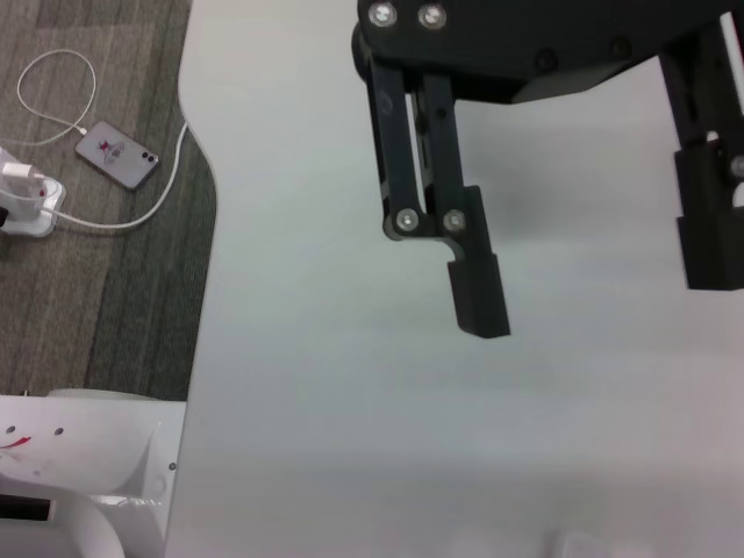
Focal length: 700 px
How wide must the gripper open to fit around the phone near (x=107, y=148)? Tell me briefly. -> The span of the phone near (x=107, y=148) from edge to edge is 3 inches.
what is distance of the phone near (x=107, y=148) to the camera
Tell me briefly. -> In camera coordinates, the phone near (x=107, y=148) has a depth of 47 inches.
